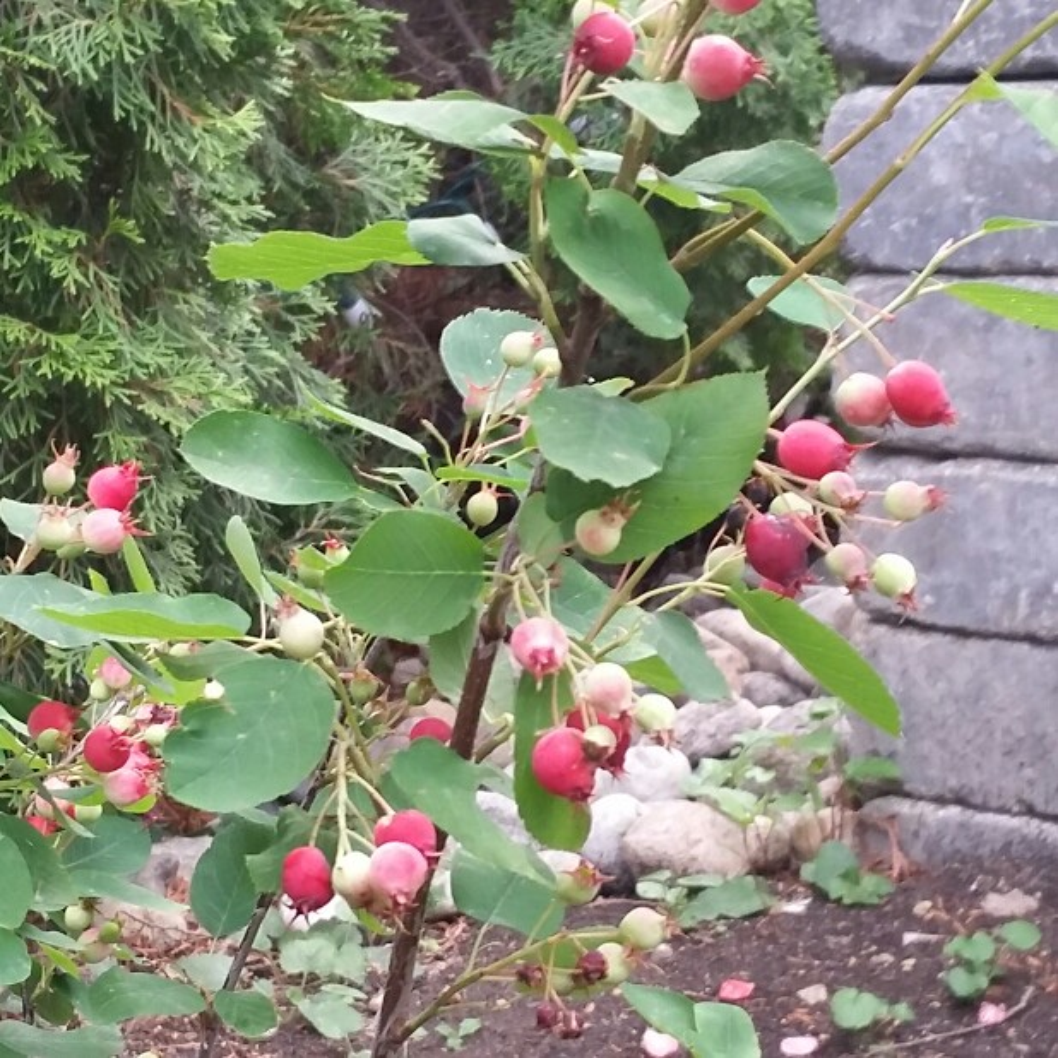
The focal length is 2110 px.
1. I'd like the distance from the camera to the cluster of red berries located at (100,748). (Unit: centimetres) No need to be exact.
~40 cm
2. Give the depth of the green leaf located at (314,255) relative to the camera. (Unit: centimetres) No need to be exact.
~36 cm
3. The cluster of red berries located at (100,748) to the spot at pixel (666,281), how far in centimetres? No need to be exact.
~15 cm
